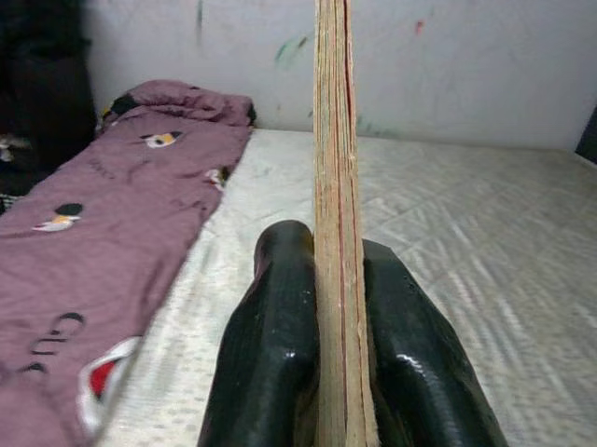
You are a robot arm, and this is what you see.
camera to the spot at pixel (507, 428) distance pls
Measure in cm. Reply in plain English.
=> Close to 47.9 cm.
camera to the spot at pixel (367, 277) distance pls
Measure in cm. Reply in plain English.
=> Close to 7.4 cm.
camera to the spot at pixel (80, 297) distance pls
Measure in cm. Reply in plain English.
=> Close to 59.1 cm.
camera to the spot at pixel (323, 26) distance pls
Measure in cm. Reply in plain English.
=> Close to 11.1 cm.
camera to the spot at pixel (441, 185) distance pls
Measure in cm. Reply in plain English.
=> Close to 111.7 cm.
